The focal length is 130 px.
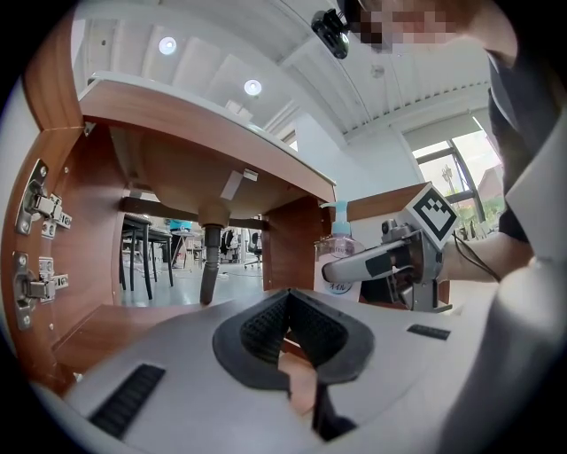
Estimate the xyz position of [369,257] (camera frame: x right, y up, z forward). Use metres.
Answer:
(0.094, -0.038, 0.131)

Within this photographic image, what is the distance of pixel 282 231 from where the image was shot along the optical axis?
54.8cm

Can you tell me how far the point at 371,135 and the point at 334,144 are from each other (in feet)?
2.68

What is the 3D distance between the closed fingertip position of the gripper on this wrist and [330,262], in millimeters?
65

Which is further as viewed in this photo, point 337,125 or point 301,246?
point 337,125

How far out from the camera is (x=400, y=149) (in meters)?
1.69

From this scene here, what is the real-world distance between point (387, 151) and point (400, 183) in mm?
649

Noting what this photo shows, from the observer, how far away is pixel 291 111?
11.557 ft

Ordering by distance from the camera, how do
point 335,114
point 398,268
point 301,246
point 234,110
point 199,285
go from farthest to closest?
point 234,110 → point 335,114 → point 199,285 → point 301,246 → point 398,268

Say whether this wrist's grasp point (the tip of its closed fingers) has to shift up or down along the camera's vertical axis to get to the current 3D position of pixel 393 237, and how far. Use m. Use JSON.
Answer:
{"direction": "up", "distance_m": 0.033}

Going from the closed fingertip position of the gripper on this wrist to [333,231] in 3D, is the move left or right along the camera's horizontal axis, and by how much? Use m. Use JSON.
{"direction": "right", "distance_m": 0.063}

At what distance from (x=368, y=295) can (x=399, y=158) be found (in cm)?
265.7

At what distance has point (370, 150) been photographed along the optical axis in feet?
6.78

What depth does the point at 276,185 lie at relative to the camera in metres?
0.34

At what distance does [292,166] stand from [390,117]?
3006mm

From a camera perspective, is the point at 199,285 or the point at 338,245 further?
the point at 199,285

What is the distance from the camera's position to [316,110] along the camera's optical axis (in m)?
1.66

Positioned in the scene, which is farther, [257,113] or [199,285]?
[257,113]

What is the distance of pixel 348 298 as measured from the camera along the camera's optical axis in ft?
0.49

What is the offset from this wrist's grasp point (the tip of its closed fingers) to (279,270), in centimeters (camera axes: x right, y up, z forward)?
(-3.2, -13.9, 42.2)

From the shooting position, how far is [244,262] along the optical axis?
4.21m

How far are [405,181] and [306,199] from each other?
7.401 feet

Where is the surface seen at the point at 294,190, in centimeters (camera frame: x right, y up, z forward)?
(3.1, 11.0, 43.4)

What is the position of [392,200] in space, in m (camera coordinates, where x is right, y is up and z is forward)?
(0.256, 0.054, 0.268)

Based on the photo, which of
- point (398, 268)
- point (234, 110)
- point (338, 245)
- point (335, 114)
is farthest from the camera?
point (234, 110)

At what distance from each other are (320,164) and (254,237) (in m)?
2.17

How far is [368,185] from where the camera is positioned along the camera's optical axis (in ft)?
6.86
